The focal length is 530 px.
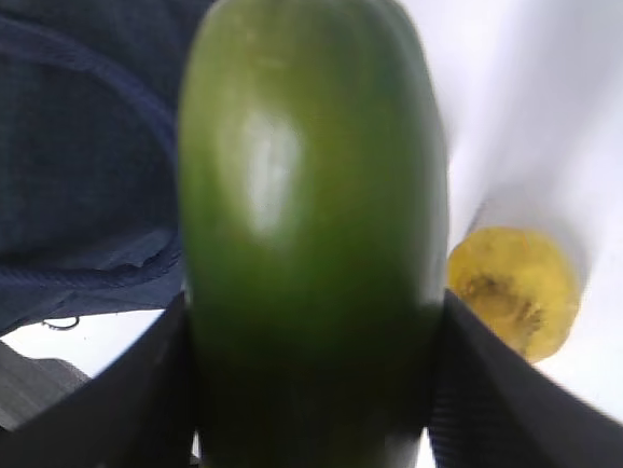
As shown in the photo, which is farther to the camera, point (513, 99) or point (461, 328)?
point (513, 99)

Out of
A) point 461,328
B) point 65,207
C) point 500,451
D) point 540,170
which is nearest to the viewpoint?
point 500,451

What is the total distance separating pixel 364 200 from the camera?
0.257 ft

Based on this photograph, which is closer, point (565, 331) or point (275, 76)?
point (275, 76)

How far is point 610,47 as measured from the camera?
0.279m

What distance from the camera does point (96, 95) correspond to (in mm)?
224

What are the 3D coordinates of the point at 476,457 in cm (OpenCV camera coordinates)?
(2.5, 3.4, 8.3)

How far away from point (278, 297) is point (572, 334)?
10.65 inches

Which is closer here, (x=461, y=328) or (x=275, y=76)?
(x=275, y=76)

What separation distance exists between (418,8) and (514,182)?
0.121 meters

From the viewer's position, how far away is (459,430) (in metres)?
0.091

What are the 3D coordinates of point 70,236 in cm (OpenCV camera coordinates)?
(-10.3, 0.1, 22.8)

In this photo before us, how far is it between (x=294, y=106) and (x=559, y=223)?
0.266 metres

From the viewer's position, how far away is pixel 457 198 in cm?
32.1

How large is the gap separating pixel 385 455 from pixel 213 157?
6.4 cm

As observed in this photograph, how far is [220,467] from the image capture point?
0.104 meters

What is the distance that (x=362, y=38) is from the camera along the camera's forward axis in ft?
0.250

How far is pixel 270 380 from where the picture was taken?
90mm

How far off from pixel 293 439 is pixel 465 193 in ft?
0.826

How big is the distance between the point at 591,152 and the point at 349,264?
258mm

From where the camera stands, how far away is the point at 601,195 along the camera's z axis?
0.288m

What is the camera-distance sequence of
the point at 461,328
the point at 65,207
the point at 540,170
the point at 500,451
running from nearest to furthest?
the point at 500,451
the point at 461,328
the point at 65,207
the point at 540,170

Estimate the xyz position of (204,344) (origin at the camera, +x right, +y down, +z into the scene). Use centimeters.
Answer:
(-1.9, 2.0, 9.6)
